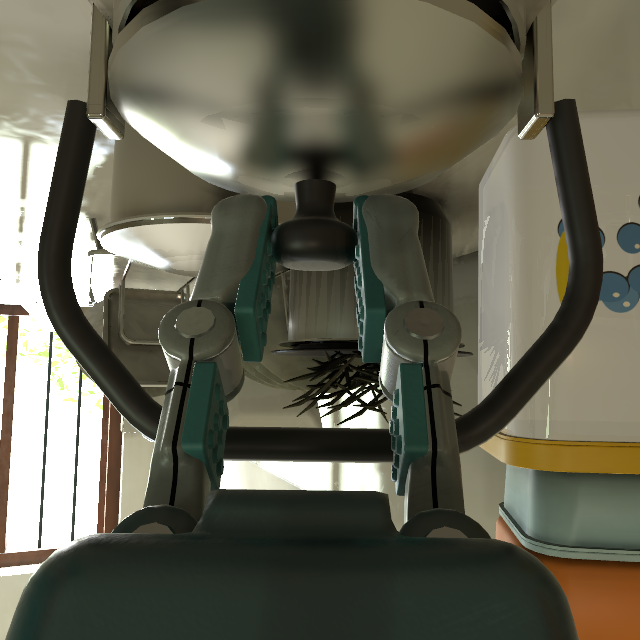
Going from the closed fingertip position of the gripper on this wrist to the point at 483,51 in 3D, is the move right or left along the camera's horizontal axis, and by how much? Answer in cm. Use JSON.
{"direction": "right", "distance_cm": 2.8}

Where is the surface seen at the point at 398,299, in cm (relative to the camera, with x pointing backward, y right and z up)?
(-10.0, 1.4, 0.4)

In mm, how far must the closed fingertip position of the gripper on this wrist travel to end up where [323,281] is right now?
351

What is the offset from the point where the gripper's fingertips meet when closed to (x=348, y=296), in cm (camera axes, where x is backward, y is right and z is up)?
(-33.9, 2.4, 0.6)

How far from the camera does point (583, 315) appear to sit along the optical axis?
4.46 inches

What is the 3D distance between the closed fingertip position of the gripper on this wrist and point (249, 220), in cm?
1.5

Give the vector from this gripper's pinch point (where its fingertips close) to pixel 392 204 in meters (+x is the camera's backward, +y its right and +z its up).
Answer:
(0.003, 0.016, 0.010)

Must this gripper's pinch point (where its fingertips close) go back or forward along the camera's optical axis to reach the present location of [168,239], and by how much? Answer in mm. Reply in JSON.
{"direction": "forward", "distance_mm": 169}

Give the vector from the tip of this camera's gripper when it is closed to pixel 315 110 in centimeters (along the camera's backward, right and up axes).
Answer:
(2.4, 0.0, 2.2)

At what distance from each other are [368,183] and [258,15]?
44 millimetres

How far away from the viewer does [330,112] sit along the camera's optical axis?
0.096 m

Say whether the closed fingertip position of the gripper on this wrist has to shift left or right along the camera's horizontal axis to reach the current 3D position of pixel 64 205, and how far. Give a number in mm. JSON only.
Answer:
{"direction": "left", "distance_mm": 52}

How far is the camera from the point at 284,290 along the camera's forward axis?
0.647m

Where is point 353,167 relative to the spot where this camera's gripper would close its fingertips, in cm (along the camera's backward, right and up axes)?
(0.7, 0.8, 1.7)

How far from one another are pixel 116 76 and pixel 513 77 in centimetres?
7.2

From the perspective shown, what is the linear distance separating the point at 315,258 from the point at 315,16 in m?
0.043

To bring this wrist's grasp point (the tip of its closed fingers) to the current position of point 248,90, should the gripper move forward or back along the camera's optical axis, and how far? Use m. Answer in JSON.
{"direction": "back", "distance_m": 0.026}

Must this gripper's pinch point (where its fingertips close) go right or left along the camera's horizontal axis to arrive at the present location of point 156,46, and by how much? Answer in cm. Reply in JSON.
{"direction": "left", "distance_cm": 2.5}

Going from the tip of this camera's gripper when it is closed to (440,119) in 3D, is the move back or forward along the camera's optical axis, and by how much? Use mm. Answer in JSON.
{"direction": "back", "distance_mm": 17}

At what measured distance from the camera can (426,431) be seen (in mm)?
82
